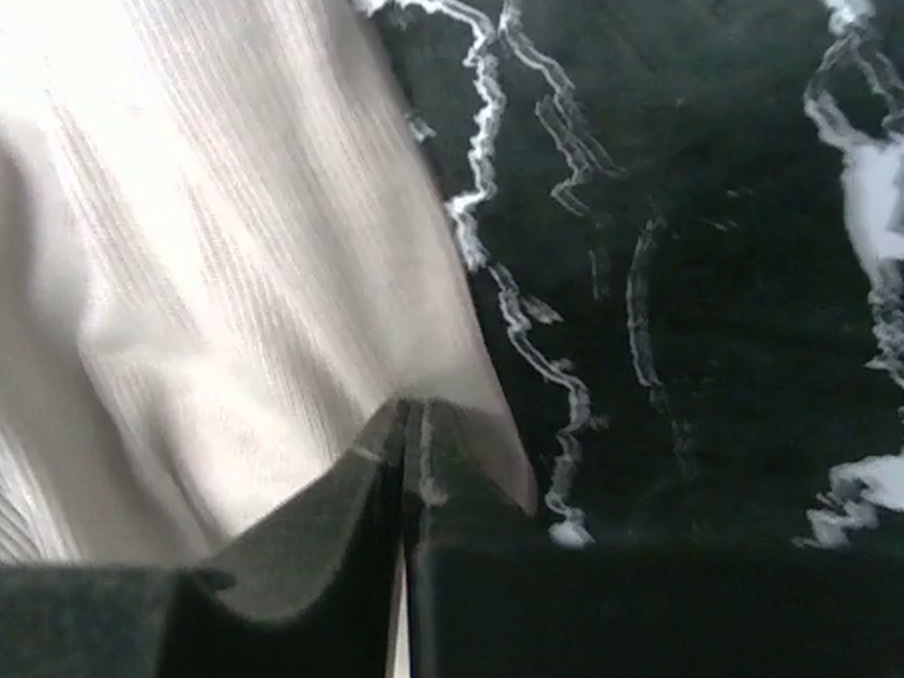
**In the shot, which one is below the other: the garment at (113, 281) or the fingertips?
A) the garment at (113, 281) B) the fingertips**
B)

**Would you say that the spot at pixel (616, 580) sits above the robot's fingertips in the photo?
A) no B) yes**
A)

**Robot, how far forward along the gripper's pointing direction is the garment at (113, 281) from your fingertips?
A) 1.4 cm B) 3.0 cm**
B)

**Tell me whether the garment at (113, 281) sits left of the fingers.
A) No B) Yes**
B)

